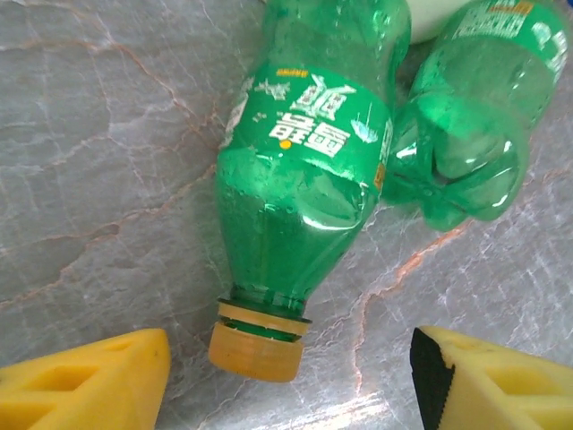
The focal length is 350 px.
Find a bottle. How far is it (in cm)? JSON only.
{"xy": [301, 160], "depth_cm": 10.3}
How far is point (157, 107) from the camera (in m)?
0.15
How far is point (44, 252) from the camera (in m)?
0.12
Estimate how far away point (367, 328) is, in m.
0.16
